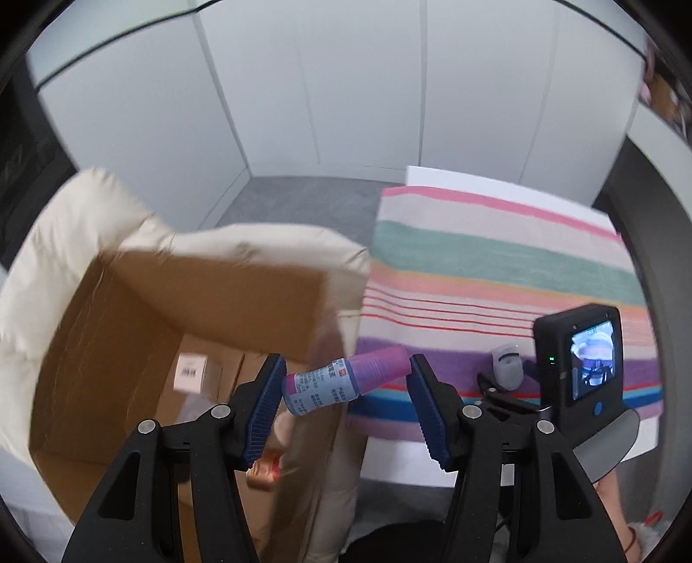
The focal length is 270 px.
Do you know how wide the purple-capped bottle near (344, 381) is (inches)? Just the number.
0.8
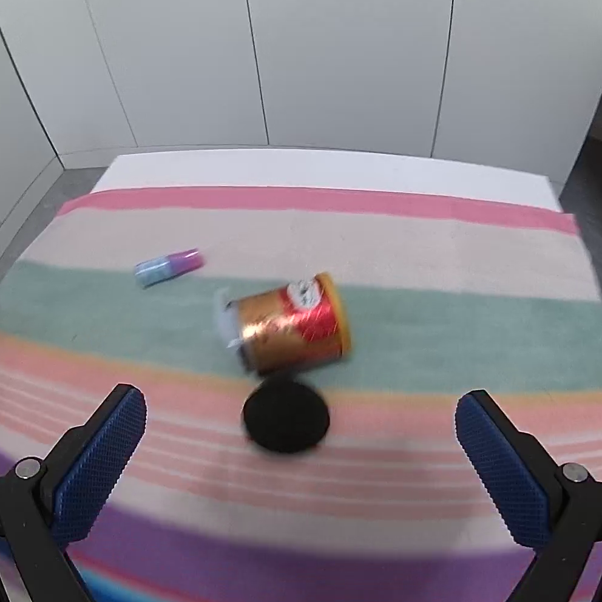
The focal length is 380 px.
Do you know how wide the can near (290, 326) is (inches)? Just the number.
2.8
